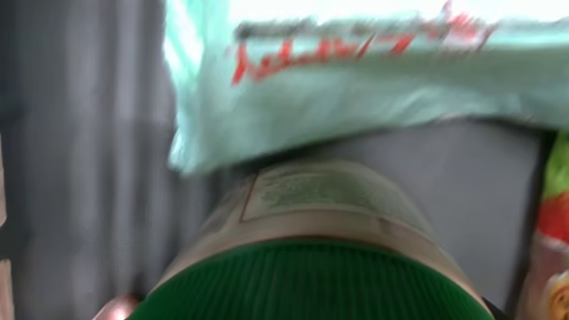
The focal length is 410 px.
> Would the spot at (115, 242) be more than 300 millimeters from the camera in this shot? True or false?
false
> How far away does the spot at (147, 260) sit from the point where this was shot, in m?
roughly 0.128 meters
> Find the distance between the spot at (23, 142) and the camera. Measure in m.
roughly 0.112 meters
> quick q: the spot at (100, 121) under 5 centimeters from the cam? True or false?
false
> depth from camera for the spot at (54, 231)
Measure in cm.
roughly 12.3 centimeters
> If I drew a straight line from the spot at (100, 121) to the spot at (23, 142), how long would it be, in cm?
roughly 1.9 centimeters
